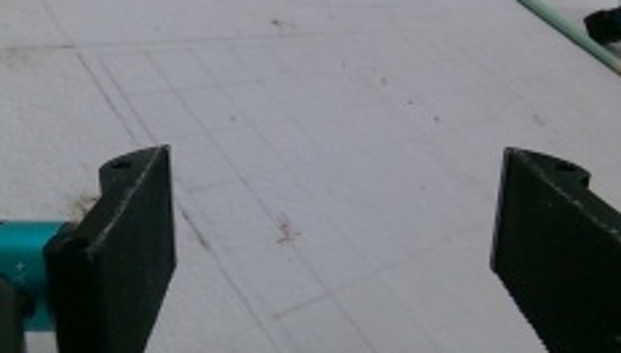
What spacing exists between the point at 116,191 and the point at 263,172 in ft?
0.37

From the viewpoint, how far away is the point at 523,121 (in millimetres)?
302

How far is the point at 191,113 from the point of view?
204mm

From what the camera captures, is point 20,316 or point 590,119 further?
point 590,119

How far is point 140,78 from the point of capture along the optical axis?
0.680 ft

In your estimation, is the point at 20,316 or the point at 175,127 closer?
the point at 20,316

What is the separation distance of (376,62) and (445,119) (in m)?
0.05

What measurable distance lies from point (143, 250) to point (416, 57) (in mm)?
250

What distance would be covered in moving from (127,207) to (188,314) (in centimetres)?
7.1

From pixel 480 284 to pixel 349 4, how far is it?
0.638ft

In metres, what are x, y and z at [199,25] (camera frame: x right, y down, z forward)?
(-0.049, -0.066, 0.251)

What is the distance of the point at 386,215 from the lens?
20.4 centimetres

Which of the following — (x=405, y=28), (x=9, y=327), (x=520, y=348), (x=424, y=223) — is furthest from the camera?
(x=405, y=28)

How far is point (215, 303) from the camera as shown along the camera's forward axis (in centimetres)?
15.0

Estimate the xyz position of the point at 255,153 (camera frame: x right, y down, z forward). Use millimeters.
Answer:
(-19, -8, 201)

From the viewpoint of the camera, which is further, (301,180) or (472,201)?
(472,201)

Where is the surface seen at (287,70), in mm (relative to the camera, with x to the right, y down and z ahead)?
(-10, -46, 251)

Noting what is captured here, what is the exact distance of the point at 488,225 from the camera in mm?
222

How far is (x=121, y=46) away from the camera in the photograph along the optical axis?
0.22 meters

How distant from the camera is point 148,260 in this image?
0.291 ft

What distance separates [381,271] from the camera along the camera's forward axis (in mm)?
182

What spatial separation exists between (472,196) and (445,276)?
5.2 cm

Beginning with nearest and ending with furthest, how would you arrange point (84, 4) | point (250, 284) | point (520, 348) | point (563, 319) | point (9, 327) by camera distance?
point (9, 327)
point (563, 319)
point (250, 284)
point (520, 348)
point (84, 4)
